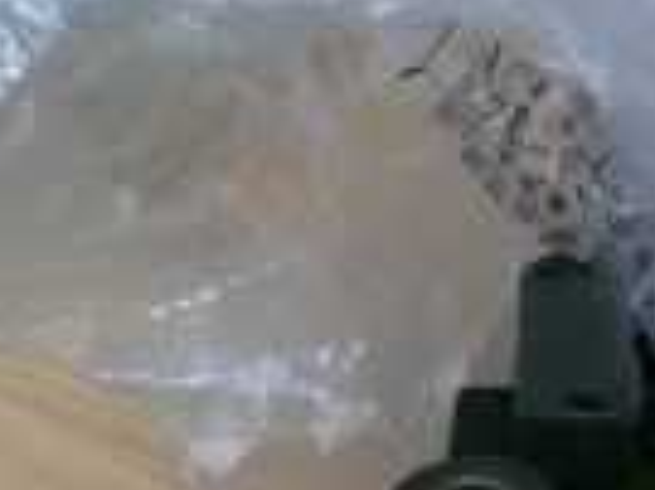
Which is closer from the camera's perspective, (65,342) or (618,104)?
(618,104)

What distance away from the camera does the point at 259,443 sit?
0.436 feet

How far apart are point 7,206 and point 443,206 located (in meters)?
0.052

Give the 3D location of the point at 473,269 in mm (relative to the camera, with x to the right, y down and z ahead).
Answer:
(16, 3, 116)

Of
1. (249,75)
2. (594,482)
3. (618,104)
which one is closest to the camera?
(594,482)

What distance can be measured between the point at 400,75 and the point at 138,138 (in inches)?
1.35

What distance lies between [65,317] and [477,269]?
53mm

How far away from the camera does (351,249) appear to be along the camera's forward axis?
12.5 cm

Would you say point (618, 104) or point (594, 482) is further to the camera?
point (618, 104)

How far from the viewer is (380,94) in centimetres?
11.7

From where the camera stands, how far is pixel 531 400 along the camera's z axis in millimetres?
78

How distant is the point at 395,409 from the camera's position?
12.6 cm

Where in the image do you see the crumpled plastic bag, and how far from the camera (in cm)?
(550, 84), 10.4 cm

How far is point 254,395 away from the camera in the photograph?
13.1cm

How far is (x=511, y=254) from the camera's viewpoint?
4.38 inches

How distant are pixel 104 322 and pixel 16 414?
3.8cm

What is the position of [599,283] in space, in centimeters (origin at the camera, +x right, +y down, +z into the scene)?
(2.6, 0.4, 9.7)

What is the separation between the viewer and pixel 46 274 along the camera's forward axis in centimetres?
13.7
